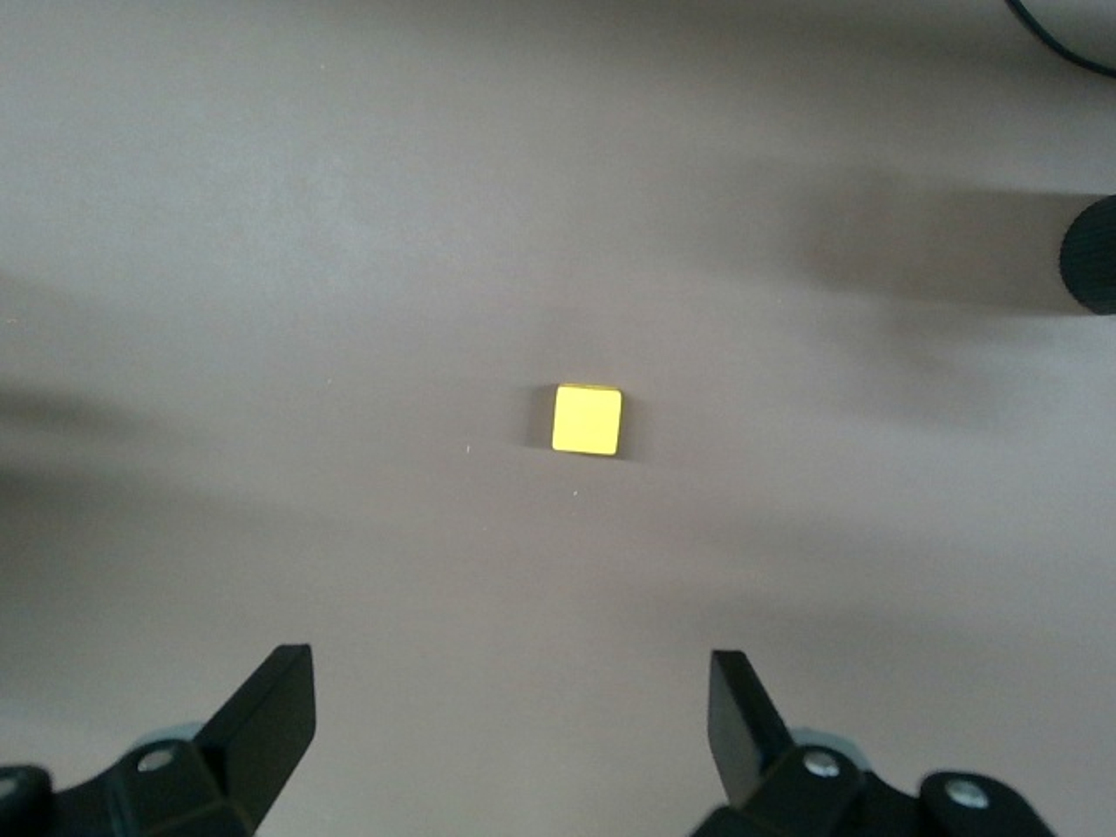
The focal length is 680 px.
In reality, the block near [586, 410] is 4.9 centimeters wide.
